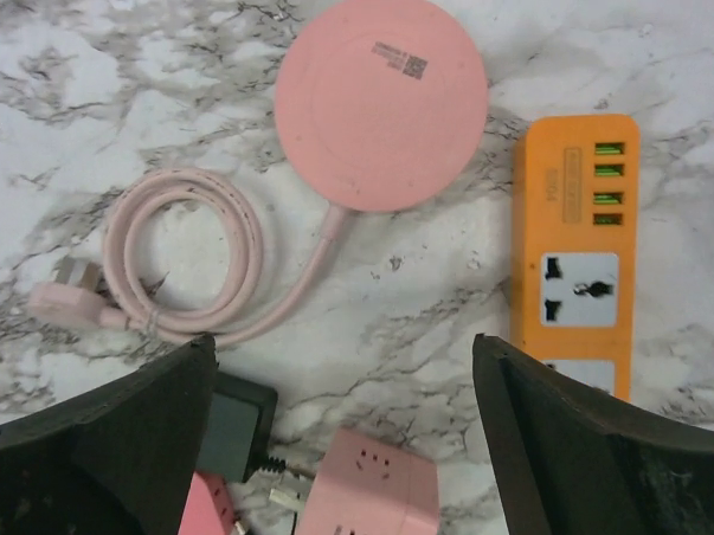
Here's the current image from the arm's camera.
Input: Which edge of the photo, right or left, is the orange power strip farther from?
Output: left
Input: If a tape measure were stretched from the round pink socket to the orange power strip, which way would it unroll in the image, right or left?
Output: right
